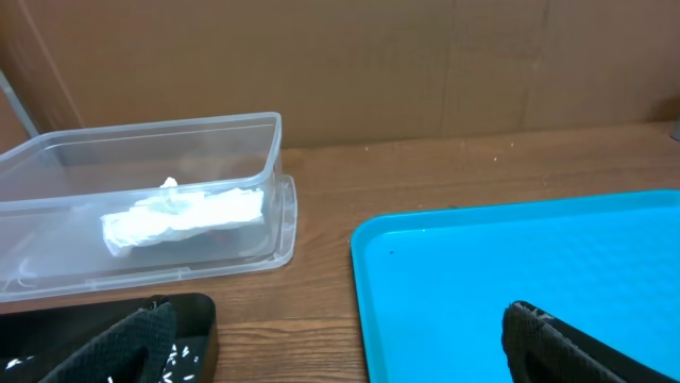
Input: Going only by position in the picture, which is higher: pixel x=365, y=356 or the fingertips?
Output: the fingertips
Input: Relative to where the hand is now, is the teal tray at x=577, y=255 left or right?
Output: right
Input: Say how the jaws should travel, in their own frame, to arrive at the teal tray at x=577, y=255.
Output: right by 23.0 cm, down by 13.0 cm, forward by 20.3 cm
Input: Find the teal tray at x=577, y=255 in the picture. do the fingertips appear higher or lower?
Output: lower
